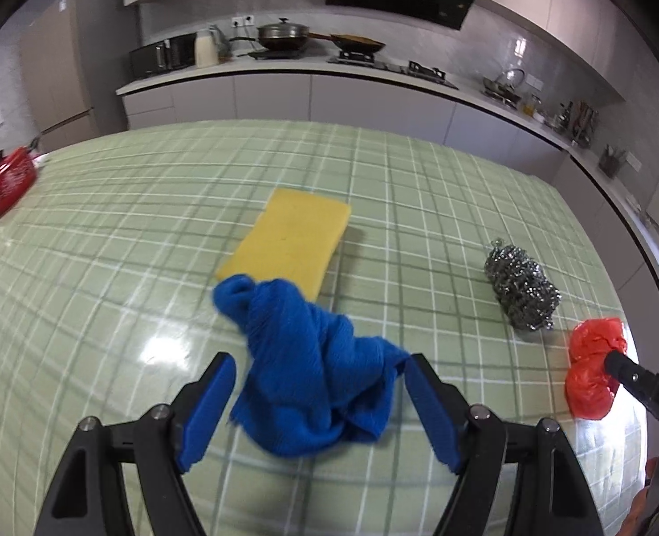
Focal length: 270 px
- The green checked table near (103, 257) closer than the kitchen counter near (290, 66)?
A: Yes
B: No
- A
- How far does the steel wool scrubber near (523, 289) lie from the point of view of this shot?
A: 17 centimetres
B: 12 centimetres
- A
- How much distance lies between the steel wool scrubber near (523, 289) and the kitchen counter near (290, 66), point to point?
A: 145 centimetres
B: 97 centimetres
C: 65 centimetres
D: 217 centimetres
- A
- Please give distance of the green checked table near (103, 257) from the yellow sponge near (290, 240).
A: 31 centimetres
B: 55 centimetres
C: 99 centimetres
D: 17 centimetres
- D
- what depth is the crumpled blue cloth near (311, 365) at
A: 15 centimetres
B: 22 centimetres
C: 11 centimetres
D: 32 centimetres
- C
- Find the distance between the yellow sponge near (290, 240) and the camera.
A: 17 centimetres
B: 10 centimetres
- A
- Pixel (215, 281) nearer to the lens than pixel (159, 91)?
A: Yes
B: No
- A
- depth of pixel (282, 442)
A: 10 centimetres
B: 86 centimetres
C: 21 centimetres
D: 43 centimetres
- A
